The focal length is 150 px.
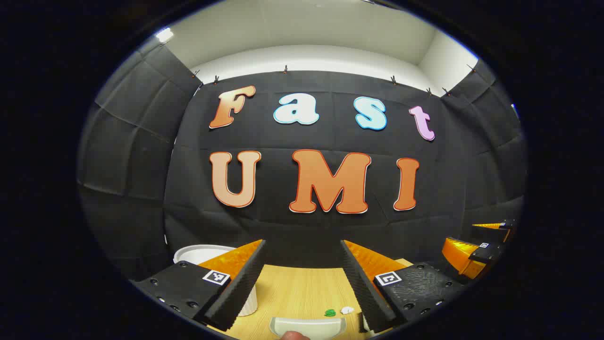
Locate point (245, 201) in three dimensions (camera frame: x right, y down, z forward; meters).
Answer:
(-0.251, 0.147, 0.635)

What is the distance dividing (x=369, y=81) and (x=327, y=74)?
11.82 inches

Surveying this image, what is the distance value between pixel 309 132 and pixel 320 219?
45.2 centimetres

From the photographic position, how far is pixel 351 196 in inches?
24.74

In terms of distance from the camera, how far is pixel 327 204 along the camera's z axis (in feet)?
2.05

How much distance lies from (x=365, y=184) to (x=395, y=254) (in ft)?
1.67

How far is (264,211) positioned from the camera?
62.3 cm

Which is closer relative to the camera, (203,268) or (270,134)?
(203,268)

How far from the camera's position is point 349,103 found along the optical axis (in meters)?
0.74

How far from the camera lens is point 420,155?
25.95 inches

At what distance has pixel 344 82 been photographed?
78.7cm

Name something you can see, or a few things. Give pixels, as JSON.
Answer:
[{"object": "dustpan", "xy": [307, 326]}]

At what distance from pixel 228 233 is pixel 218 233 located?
5.9cm

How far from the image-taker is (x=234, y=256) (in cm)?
10.2

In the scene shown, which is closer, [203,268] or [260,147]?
[203,268]

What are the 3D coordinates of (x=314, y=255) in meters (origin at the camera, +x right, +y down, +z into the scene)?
(0.059, 0.442, 0.613)

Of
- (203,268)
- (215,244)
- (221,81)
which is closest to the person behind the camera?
(203,268)

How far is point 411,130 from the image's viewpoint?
0.69 meters
